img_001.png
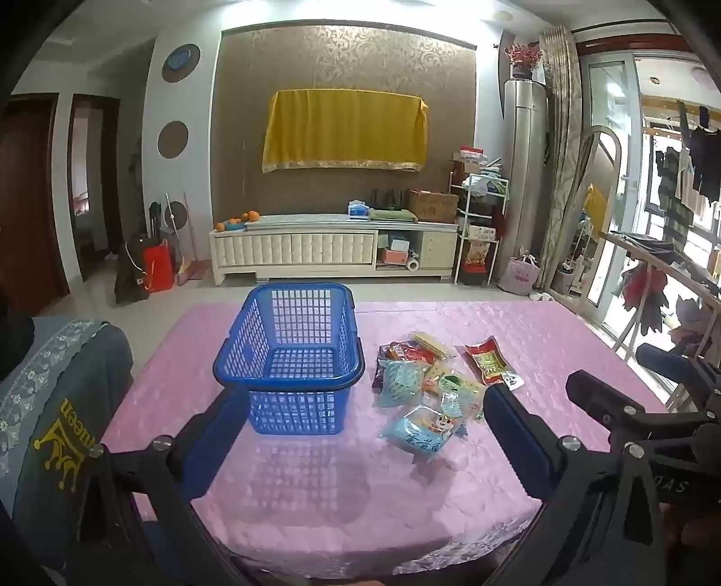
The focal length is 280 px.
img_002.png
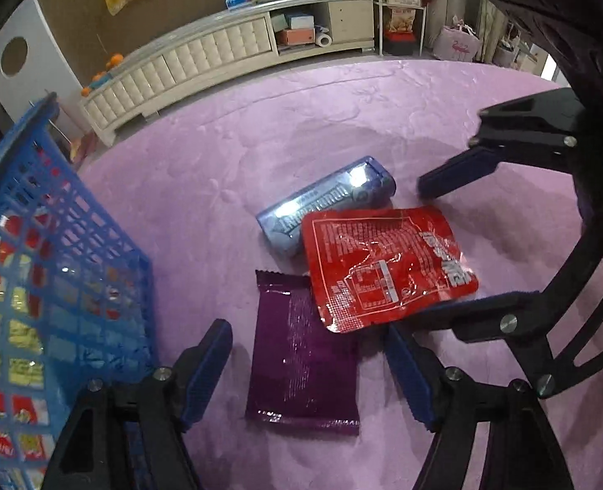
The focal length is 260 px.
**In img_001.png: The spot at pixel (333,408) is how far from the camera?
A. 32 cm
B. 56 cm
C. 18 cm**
A

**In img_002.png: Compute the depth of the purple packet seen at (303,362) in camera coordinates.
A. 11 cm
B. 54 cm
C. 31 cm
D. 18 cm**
A

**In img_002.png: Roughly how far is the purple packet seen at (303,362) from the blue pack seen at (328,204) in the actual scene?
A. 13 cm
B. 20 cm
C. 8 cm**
C

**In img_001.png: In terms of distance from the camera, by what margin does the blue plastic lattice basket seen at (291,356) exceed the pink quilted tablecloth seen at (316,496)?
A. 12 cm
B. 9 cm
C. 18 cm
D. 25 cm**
D

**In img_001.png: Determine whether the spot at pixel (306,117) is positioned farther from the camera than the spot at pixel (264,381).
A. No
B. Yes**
B

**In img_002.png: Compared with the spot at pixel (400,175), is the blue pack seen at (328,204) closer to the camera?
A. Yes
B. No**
A

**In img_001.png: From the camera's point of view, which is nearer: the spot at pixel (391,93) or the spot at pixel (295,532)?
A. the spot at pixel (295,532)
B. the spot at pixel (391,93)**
A

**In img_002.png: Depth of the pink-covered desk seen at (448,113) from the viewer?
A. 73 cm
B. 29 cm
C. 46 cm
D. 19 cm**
D

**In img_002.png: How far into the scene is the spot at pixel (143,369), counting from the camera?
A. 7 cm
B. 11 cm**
B

